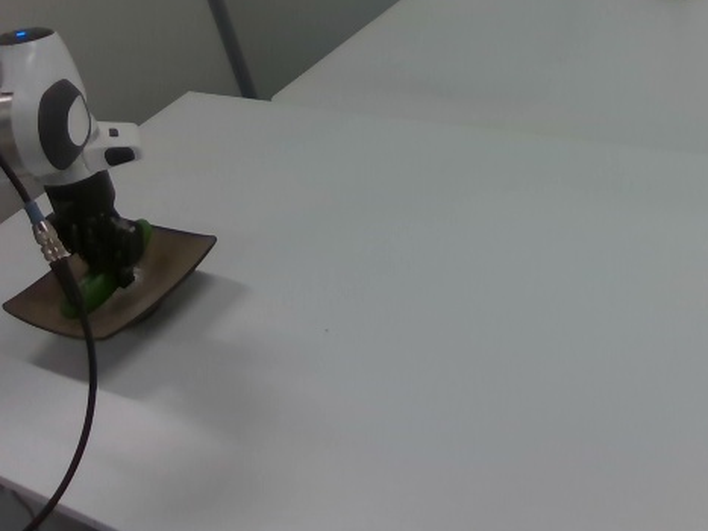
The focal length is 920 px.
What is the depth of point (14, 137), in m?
0.958
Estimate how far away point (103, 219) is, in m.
1.150
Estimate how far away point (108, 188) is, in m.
1.147
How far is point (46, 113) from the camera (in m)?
0.969
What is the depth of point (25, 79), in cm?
98.8
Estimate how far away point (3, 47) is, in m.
1.004
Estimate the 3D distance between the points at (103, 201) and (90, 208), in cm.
1.9
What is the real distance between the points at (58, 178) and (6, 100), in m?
0.146
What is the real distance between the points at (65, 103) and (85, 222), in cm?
22.7
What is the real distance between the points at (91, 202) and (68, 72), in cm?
16.9
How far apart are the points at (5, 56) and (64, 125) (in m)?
0.106
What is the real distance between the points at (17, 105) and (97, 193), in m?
0.192
